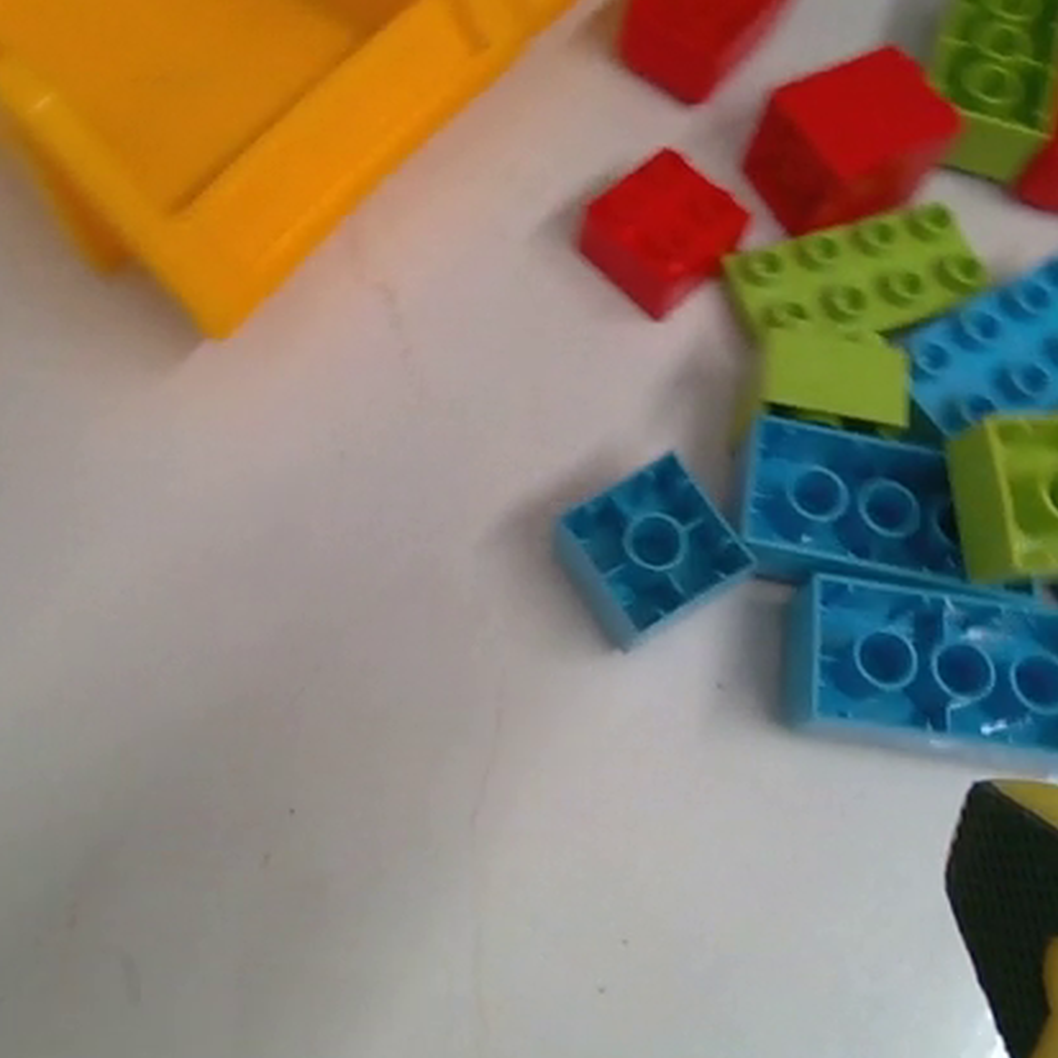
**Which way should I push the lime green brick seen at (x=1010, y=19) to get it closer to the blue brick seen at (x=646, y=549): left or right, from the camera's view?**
left

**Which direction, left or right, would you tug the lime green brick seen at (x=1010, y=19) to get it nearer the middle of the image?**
left

